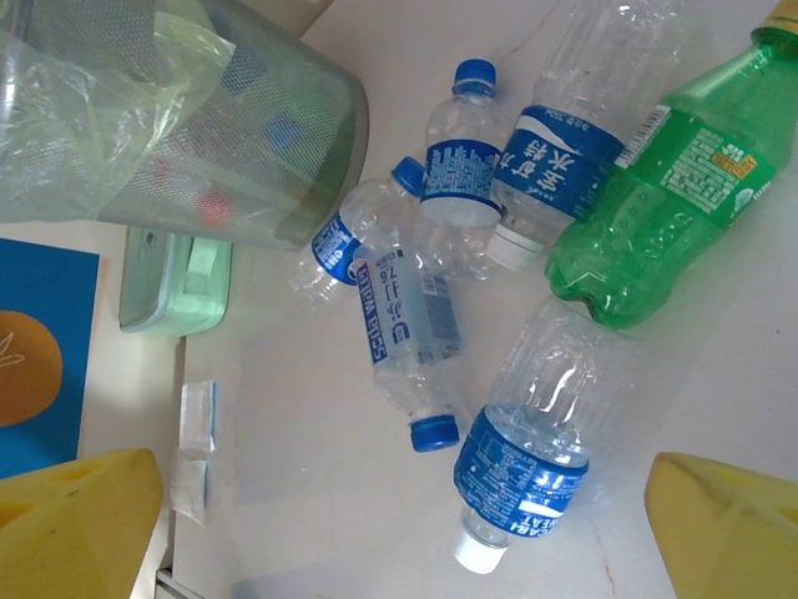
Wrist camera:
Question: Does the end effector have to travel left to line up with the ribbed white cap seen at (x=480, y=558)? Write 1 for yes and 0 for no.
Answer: 0

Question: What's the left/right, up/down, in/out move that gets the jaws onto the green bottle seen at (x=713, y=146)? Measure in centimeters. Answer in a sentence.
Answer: The TCP reaches the green bottle after a tool-frame translation of 12.9 cm right, 3.8 cm up and 14.2 cm forward.

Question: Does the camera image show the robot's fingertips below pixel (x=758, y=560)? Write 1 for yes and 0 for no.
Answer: 0.

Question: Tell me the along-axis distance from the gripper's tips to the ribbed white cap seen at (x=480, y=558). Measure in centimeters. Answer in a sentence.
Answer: Along where the gripper points, the separation between its tips and the ribbed white cap seen at (x=480, y=558) is 11.3 cm.

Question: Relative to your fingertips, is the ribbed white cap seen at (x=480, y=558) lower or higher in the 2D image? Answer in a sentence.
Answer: In the 2D image, the ribbed white cap seen at (x=480, y=558) appears lower than the fingertips.

